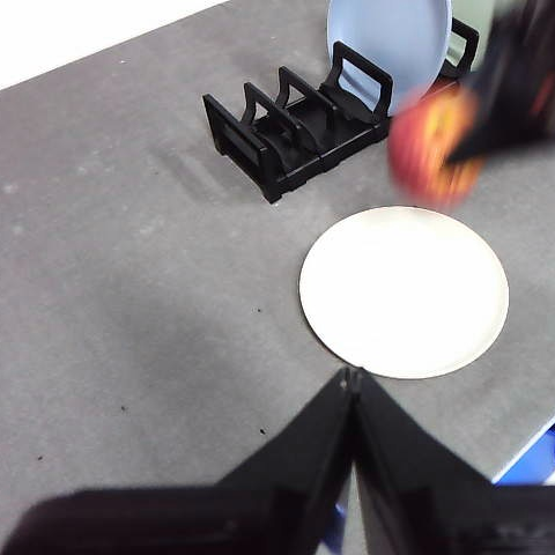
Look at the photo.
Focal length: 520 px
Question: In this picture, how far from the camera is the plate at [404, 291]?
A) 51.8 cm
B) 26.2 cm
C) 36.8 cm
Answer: A)

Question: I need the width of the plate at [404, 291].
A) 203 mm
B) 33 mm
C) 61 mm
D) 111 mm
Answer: A)

